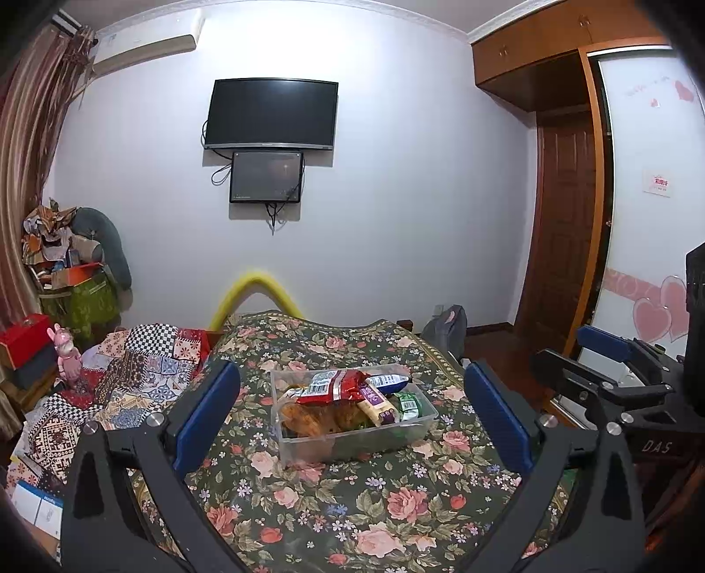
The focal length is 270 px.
Input: Need the farther of the purple-labelled packet @ (375, 399) and point (324, 138) from the camera. Tell me briefly.
Output: Farther: point (324, 138)
Input: What's the camera's distance to the red snack bag @ (333, 388) (inches)? Answer in a sentence.
Output: It's roughly 13.4 inches from the lens.
Input: quick q: the floral bedspread @ (397, 498) under 20 inches from the cam?
Output: Yes.
Input: Find the distance between point (241, 151) and the camera. Answer in inches. Tell me briefly.
Output: Approximately 49.1 inches.
Input: Compared with point (313, 422), is point (343, 316) farther from the camera?
Output: Yes.
Input: Point (495, 304) is how far from the camera (inches)? Answer in a sentence.
Output: The camera is 84.5 inches from point (495, 304).
